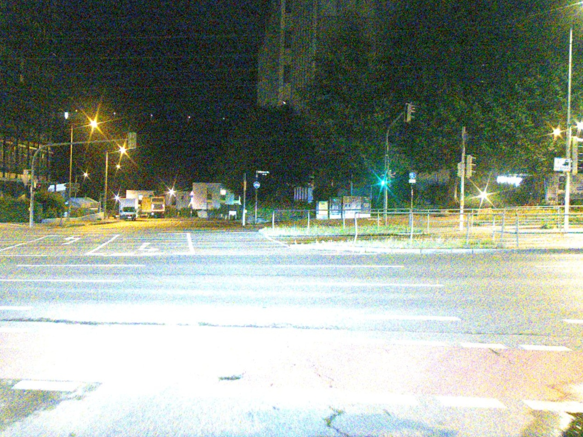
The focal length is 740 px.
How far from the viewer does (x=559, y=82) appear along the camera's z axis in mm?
47458

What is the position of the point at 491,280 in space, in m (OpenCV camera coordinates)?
(3.93, 1.17, 14.97)

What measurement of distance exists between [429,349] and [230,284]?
6.05m

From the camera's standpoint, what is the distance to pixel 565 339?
917 cm

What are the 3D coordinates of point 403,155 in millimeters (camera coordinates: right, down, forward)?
(8954, -4800, 60001)

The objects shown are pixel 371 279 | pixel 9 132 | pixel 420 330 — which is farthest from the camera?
pixel 9 132

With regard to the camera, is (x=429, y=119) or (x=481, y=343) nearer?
(x=481, y=343)

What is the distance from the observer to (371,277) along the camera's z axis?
15138 millimetres

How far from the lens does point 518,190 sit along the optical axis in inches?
2489

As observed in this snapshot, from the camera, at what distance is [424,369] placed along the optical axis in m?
7.18

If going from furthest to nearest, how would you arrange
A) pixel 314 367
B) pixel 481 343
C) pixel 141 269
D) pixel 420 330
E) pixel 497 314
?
1. pixel 141 269
2. pixel 497 314
3. pixel 420 330
4. pixel 481 343
5. pixel 314 367

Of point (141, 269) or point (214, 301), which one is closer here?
point (214, 301)

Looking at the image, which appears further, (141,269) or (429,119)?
(429,119)

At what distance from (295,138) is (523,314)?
45.9 meters

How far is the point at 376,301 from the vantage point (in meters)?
11.8

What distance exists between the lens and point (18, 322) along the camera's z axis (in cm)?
917

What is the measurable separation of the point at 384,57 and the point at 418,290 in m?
44.4

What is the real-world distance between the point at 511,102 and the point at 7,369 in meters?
46.4

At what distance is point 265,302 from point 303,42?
57.5 metres

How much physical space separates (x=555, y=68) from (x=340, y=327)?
42.0 m

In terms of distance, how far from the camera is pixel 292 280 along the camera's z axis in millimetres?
14418

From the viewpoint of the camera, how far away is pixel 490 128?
49540 mm

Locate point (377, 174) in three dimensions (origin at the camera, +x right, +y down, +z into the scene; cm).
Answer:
(555, -272, 4858)
